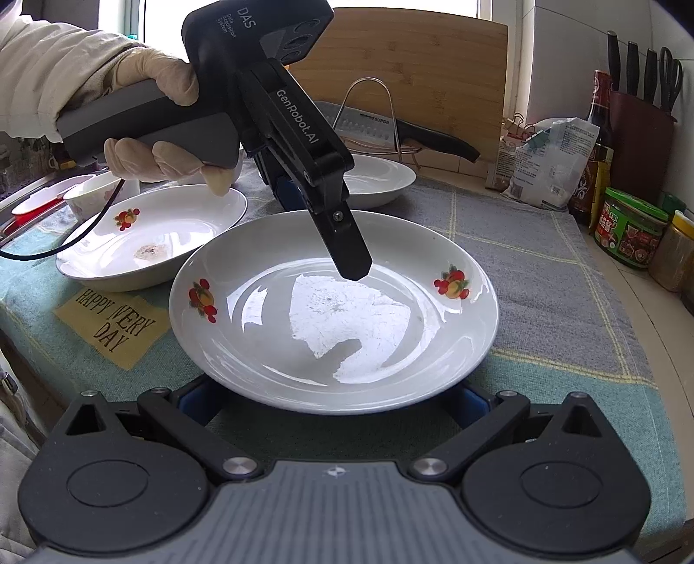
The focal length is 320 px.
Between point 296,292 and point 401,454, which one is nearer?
point 401,454

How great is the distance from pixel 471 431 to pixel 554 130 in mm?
473

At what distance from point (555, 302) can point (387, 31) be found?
0.48 m

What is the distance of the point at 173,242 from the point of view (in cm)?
26.3

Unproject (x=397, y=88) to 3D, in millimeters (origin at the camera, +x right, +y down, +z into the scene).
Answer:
(95, -320, 416)

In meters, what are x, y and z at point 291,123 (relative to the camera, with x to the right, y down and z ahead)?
(-0.019, -0.073, 0.122)

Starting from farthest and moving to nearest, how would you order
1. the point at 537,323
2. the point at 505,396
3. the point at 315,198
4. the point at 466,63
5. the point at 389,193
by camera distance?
the point at 466,63
the point at 389,193
the point at 537,323
the point at 315,198
the point at 505,396

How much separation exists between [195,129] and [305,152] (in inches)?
3.69

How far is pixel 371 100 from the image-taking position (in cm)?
43.0

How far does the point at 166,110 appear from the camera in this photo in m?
0.15

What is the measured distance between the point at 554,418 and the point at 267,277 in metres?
0.17

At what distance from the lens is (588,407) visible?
0.219 ft

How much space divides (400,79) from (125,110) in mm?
418

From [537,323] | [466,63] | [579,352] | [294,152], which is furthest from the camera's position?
[466,63]

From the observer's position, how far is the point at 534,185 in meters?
0.39

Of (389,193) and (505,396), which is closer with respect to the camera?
(505,396)

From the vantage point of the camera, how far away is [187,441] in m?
0.06

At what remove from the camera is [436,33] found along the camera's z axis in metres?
0.36

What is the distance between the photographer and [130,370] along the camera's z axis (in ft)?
0.51

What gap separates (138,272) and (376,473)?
0.19 meters

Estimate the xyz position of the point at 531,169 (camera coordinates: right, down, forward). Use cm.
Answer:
(28.4, -18.5, 38.2)

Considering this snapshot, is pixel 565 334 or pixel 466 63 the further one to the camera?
pixel 466 63

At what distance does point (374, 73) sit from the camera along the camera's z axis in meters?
0.42
